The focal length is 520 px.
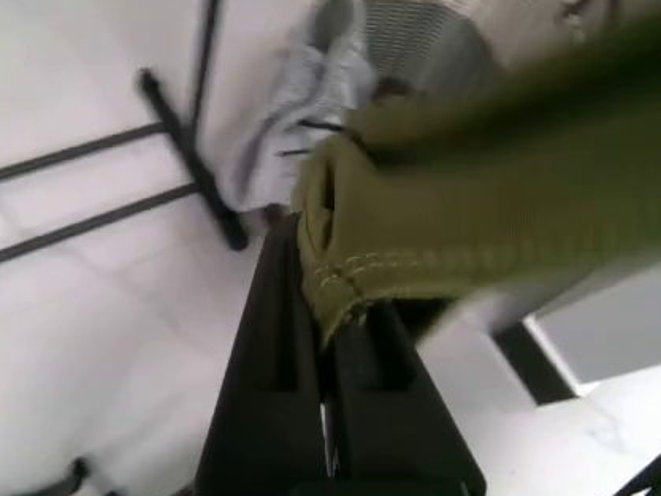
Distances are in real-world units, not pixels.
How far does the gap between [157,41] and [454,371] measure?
879mm

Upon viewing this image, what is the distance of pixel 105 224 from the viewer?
32.49 inches

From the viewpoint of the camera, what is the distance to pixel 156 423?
2.395ft

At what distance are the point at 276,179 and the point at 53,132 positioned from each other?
58.4 cm

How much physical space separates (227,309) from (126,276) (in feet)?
0.574

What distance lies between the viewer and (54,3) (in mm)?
995

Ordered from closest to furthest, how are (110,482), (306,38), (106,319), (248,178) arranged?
1. (306,38)
2. (248,178)
3. (110,482)
4. (106,319)

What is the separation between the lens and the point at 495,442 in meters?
0.904

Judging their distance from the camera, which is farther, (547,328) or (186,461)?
(547,328)

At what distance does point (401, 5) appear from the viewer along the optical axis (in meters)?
0.859

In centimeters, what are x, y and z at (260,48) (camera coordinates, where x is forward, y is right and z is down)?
(113.4, -15.6, -44.7)

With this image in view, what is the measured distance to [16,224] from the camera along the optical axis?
77.6 cm

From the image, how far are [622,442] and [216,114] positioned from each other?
0.965 metres

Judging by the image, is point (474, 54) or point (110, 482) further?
point (474, 54)

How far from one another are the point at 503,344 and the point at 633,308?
21.9cm

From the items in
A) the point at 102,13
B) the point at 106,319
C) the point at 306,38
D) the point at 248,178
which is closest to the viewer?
the point at 306,38

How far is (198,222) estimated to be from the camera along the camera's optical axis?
0.888m

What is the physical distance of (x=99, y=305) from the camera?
0.769 meters

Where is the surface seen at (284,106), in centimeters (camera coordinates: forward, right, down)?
(46.1, -4.2, -12.7)

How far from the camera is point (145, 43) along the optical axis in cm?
103.0

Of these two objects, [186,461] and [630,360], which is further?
[630,360]

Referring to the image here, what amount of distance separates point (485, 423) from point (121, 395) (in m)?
0.605

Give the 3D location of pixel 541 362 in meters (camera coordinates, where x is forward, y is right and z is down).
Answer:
(0.928, 0.355, 0.195)
